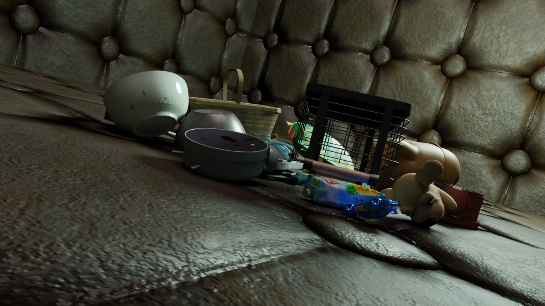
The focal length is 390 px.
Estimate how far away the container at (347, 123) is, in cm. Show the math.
Edge pixels: (294, 111), (403, 138)
True span ≈ 19.4 cm
Span in the image = √((403 - 294)² + (138 - 111)²) = 112 px
Distance from the camera = focal length · true span / span in the image = 390 · 19.4 / 112 = 67.6 cm
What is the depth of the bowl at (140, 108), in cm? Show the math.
Edge pixels: (103, 103), (188, 103)
True span ≈ 15.7 cm
Span in the image = 188 - 103 = 85 px
Distance from the camera = focal length · true span / span in the image = 390 · 15.7 / 85 = 72.0 cm
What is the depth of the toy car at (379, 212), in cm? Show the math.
Edge pixels: (343, 209), (415, 243)
True span ≈ 10.5 cm
Span in the image = √((415 - 343)² + (243 - 209)²) = 80 px
Distance from the camera = focal length · true span / span in the image = 390 · 10.5 / 80 = 51.2 cm
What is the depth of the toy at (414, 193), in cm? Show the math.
Edge pixels: (388, 198), (440, 162)
True span ≈ 10.5 cm
Span in the image = √((440 - 388)² + (198 - 162)²) = 63 px
Distance from the camera = focal length · true span / span in the image = 390 · 10.5 / 63 = 65.0 cm
